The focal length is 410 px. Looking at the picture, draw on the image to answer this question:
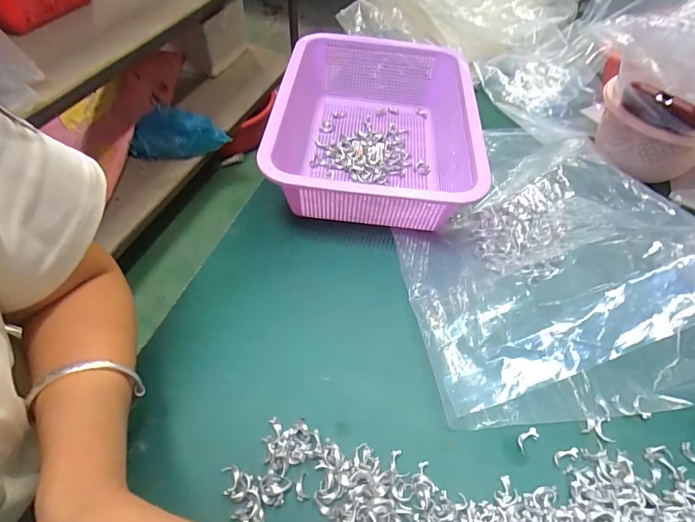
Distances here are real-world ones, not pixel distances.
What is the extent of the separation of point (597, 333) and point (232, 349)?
0.946ft

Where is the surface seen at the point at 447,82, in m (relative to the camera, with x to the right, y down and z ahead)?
(0.132, -0.233, 0.541)

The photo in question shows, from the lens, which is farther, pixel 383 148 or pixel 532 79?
pixel 532 79

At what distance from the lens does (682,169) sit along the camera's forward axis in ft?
1.625

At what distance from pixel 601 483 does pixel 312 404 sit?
0.219m

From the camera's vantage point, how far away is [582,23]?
55.1 cm

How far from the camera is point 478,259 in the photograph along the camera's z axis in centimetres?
42.2

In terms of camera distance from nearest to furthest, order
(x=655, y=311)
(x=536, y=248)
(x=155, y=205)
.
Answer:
1. (x=655, y=311)
2. (x=536, y=248)
3. (x=155, y=205)

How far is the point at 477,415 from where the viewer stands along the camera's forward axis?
1.071ft

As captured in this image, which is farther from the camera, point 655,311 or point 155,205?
point 155,205

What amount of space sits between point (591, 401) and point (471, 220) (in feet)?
0.686

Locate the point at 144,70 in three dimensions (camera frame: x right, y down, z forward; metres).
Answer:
(-0.690, -0.645, 1.400)

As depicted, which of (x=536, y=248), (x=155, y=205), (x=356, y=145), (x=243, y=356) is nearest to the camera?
(x=243, y=356)

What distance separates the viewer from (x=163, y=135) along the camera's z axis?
1.261 meters

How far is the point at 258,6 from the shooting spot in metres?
2.007

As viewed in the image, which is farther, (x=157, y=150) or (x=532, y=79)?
(x=157, y=150)

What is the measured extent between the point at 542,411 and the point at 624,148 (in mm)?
340

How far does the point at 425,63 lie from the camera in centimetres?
54.4

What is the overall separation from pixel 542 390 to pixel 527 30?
0.539 m

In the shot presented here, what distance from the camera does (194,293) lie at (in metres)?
0.383

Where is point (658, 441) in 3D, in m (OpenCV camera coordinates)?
(0.244, 0.141, 0.324)

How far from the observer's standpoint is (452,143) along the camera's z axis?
492 mm

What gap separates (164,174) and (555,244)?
1129mm
